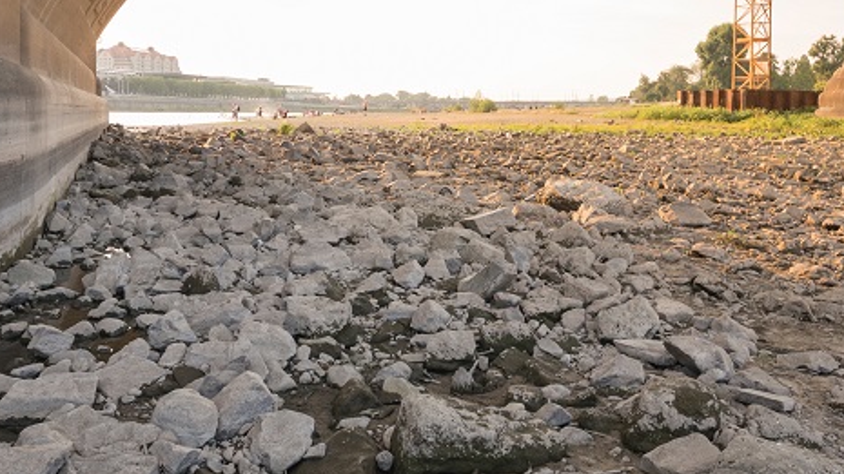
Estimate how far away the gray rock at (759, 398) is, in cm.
272.7
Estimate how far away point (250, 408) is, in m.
2.637
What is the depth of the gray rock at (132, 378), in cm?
296.3
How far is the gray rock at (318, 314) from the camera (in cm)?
361.9
